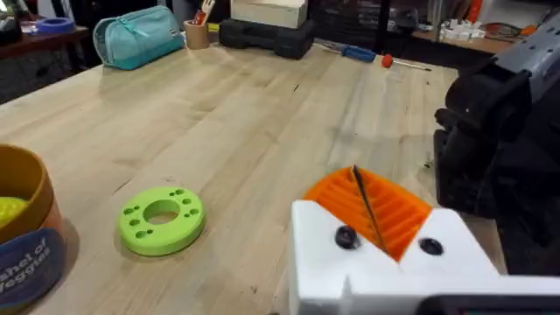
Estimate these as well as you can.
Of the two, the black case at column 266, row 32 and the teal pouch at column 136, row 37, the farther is the black case.
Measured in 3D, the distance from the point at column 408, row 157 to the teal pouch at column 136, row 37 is 23 inches.
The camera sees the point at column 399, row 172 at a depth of 18 inches.
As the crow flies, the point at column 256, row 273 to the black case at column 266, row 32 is 26 inches.
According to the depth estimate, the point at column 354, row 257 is 4 inches from the camera.
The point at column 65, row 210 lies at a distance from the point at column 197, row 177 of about 6 inches.
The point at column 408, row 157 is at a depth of 19 inches.
